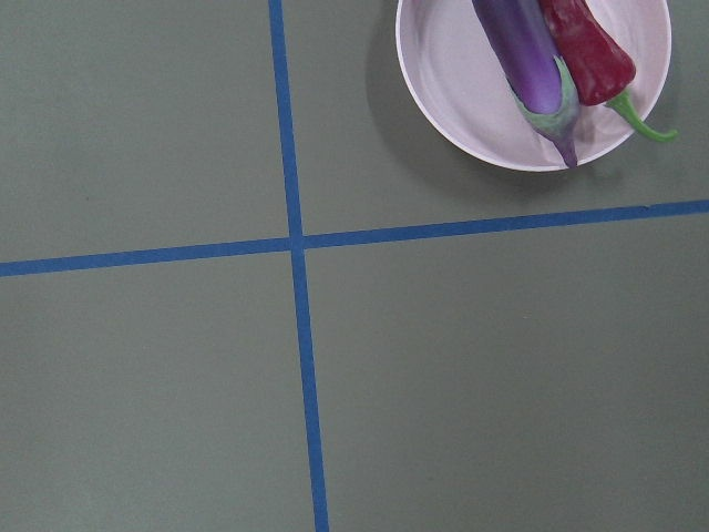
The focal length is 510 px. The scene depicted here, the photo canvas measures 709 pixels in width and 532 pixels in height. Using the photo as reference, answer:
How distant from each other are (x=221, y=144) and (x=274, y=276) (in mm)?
107

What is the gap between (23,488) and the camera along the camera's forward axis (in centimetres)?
38.0

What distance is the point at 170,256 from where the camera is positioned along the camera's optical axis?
0.385 meters

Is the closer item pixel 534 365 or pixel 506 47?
pixel 506 47

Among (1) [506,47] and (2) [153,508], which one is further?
(2) [153,508]

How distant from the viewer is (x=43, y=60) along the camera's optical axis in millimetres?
387

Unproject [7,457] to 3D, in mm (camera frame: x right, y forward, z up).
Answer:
(-258, 380, -141)

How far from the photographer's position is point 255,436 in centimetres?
38.4

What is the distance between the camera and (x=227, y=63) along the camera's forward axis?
1.276 ft

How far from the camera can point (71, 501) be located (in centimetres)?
38.0

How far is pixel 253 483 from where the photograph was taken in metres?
0.383

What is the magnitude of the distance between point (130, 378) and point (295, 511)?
158 mm

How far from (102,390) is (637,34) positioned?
1.570 feet

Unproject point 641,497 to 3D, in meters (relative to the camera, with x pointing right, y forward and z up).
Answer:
(0.218, 0.388, -0.173)

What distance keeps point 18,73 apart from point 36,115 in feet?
0.115

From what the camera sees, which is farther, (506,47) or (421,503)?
(421,503)

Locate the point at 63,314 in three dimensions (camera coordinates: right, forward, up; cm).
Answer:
(-21.7, 38.3, -3.4)

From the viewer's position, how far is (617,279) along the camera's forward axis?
0.391 m

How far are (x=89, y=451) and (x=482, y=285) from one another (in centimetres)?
31.9

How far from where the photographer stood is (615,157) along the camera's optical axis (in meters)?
0.393

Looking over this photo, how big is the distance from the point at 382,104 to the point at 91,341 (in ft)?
0.924
